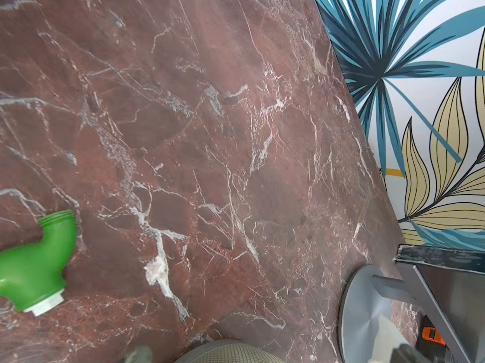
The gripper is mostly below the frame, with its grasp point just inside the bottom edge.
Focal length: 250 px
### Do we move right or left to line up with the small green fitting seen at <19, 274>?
left

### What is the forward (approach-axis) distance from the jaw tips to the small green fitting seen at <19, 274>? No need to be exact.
about 6 centimetres

